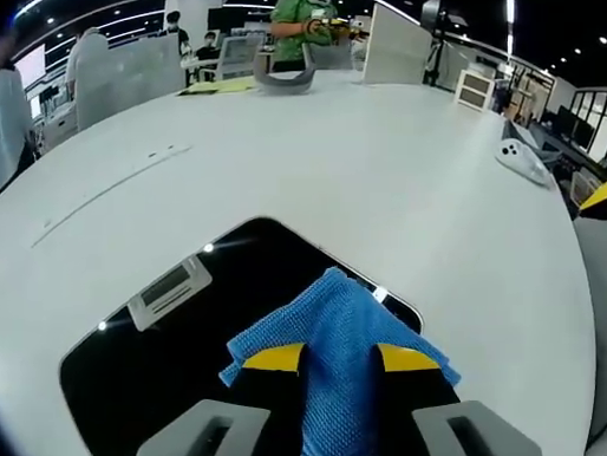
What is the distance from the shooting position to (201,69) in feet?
8.051

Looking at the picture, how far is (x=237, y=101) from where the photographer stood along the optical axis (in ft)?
1.868

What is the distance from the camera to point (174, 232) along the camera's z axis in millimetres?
209

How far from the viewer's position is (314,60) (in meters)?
1.219

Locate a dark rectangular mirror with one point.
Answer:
[167,337]

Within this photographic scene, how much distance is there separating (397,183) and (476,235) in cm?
11.2

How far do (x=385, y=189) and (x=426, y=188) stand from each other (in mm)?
60

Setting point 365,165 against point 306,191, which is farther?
point 365,165

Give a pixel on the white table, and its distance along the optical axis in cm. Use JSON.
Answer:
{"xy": [390, 184], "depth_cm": 27.8}

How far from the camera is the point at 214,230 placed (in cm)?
21.2

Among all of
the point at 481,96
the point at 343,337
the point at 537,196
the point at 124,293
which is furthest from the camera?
the point at 481,96

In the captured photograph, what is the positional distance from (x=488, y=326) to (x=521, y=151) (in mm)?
419

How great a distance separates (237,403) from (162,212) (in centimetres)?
22.0

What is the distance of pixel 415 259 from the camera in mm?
193

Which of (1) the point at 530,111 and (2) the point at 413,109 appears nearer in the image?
(2) the point at 413,109

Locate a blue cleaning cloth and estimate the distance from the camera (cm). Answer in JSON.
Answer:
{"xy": [337, 349], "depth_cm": 11.5}

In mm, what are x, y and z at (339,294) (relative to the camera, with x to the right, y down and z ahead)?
(20, 37, 136)

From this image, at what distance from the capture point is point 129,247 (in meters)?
0.193

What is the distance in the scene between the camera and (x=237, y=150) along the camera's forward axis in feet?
1.095

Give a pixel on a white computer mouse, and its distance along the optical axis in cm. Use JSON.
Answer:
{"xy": [526, 160], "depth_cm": 33.4}

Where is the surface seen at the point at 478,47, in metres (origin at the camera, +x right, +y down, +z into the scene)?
(4.295, -4.777, 3.967)
